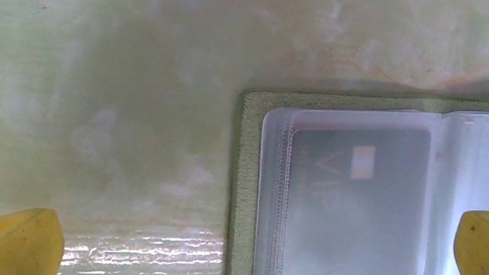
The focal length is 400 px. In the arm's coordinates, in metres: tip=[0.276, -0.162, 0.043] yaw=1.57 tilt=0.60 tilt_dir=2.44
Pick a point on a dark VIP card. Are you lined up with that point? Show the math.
Dark VIP card: at (357, 182)
Where the gripper would land if it went straight down: (217, 170)
Error right in the image ~ 0.044 m
Error up in the image ~ -0.005 m
Image right, in the arm's axes = (cos(yaw), sin(yaw)) = (cos(1.57), sin(1.57)) = (0.001, 1.000)
Image up, in the arm's axes = (-sin(yaw), cos(yaw)) = (-1.000, 0.001)
Move = error right * image right + error up * image up = 0.044 * (0.001, 1.000) + (-0.005) * (-1.000, 0.001) = (0.005, 0.044) m
Target = tip + move = (0.276, -0.162) + (0.005, 0.044) = (0.281, -0.118) m
Distance to move = sqrt(0.005**2 + 0.044**2) = 0.044 m
Lined up (within 0.02 m)? 0.044 >= 0.02, so no
